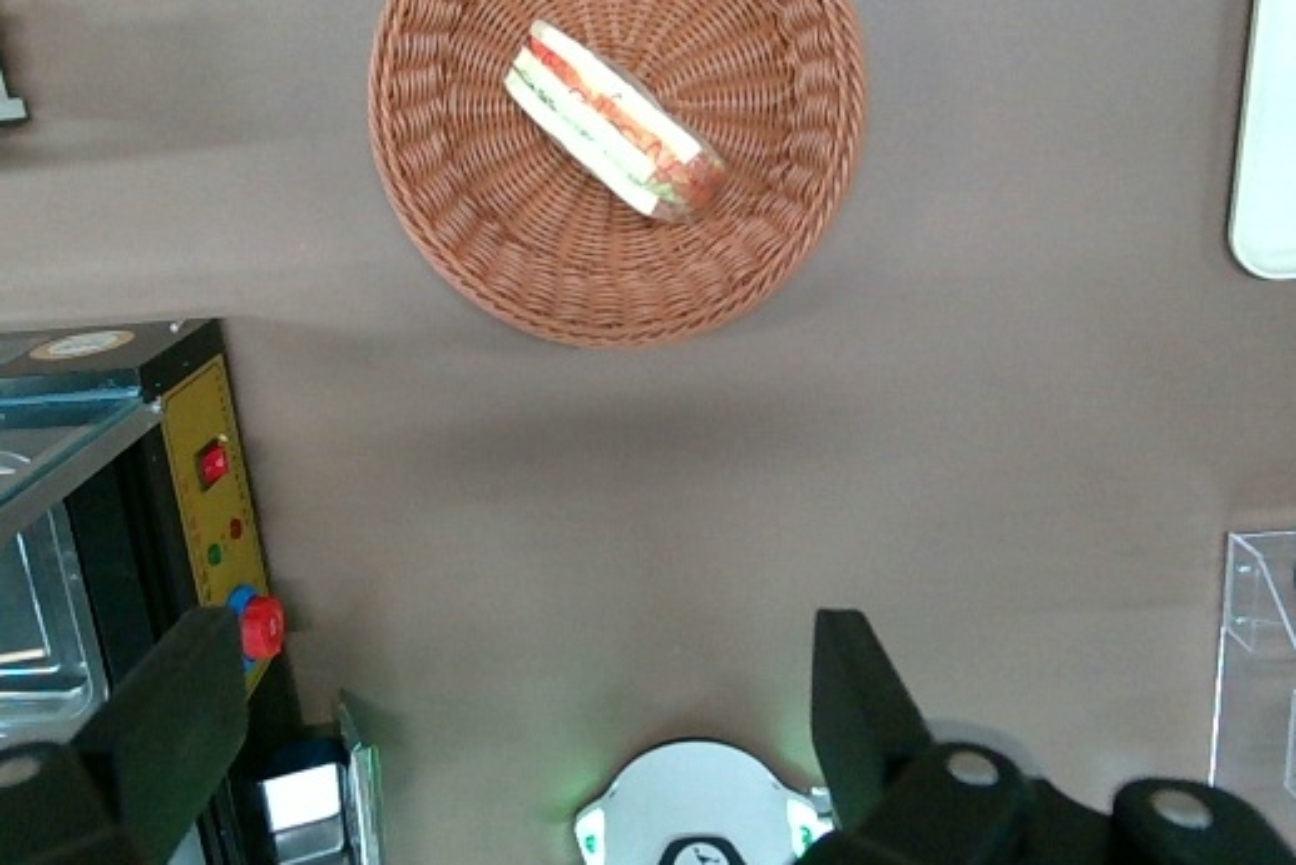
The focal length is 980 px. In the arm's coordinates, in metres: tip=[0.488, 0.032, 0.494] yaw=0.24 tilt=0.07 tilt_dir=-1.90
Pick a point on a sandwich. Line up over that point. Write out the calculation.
Sandwich: at (612, 119)
Going straight down, the gripper lands at: (615, 225)
Offset right in the image ≈ 0.002 m
Offset up in the image ≈ 0.072 m
Image right, in the arm's axes = (cos(yaw), sin(yaw)) = (cos(0.24), sin(0.24)) = (0.971, 0.238)
Image up, in the arm's axes = (-sin(yaw), cos(yaw)) = (-0.238, 0.971)
Move = offset right × image right + offset up × image up = 0.002 × (0.971, 0.238) + 0.072 × (-0.238, 0.971) = (-0.015, 0.070) m
New position = tip + move = (0.488, 0.032) + (-0.015, 0.070) = (0.473, 0.102) m
Length of the move = √((-0.015)² + 0.070²) = 0.072 m
Lined up before the move (within 0.02 m)? 0.072 ≥ 0.02, so no
